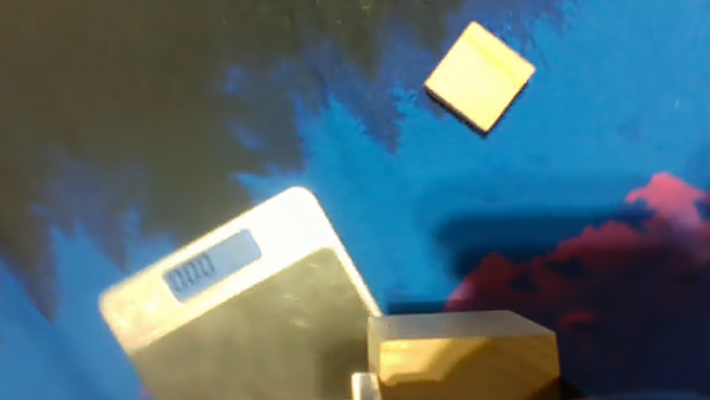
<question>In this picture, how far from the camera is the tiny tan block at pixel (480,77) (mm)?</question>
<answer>279 mm</answer>
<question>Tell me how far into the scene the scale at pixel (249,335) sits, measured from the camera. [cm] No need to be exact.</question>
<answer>31 cm</answer>
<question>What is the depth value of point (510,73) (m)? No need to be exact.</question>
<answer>0.28 m</answer>
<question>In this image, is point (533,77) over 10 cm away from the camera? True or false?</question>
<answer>true</answer>
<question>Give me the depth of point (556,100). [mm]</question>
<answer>308 mm</answer>
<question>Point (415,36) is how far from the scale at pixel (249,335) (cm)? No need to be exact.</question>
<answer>14 cm</answer>
